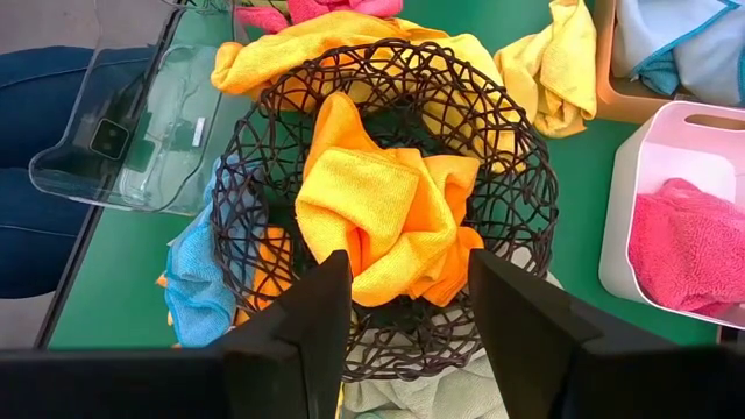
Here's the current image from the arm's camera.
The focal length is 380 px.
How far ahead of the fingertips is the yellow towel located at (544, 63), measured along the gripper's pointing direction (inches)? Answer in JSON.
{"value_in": 13.6}
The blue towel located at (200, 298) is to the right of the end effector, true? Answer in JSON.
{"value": false}
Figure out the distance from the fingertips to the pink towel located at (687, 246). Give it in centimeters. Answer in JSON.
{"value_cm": 33.8}
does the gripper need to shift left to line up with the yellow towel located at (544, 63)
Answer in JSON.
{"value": false}
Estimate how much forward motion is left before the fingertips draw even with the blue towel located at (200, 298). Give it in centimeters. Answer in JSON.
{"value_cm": 21.8}
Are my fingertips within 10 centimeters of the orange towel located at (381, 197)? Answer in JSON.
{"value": false}
